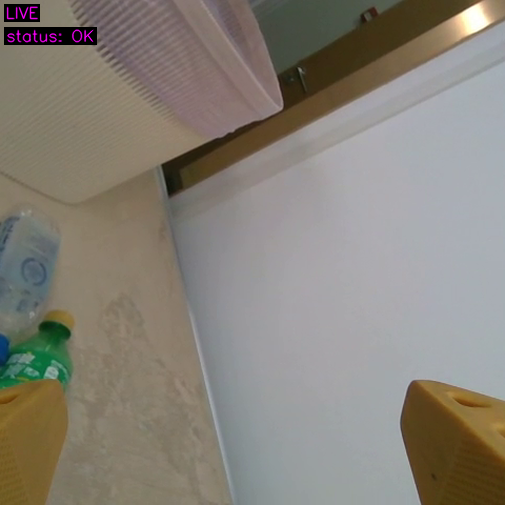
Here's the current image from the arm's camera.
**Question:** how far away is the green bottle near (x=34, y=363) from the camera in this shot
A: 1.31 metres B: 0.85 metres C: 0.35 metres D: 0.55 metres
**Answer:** C

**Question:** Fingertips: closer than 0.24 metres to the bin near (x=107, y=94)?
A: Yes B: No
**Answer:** B

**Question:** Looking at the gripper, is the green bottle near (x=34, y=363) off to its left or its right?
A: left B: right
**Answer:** A

